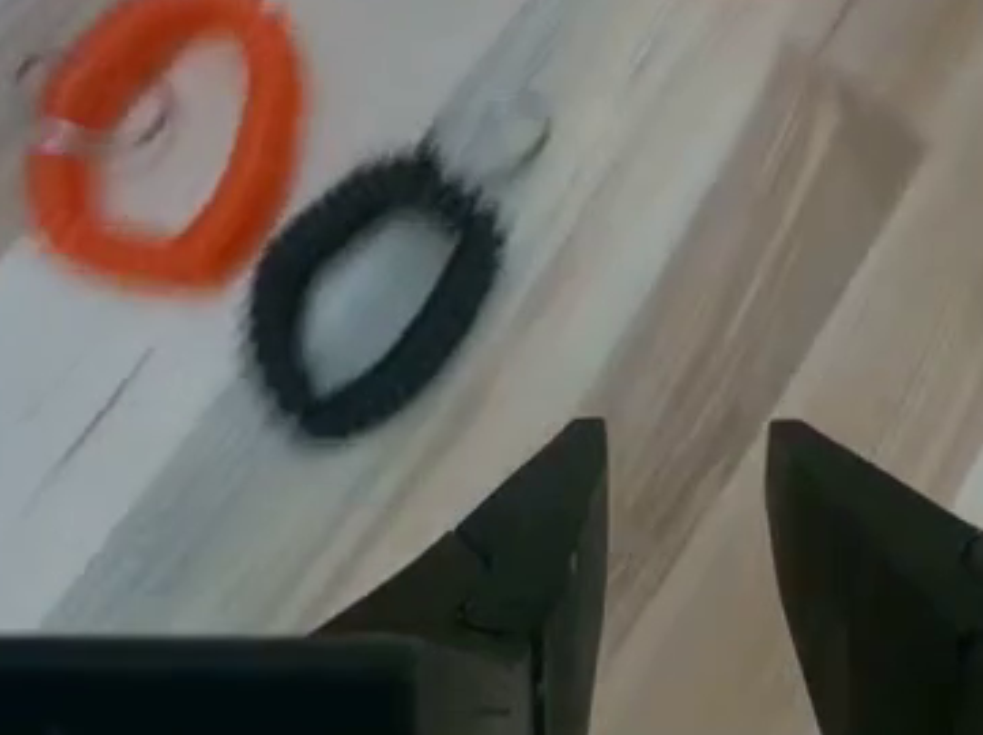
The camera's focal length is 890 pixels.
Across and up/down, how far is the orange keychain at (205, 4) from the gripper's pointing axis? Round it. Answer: Left 9 cm and up 5 cm
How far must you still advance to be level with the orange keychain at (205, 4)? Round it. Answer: Roughly 7 cm
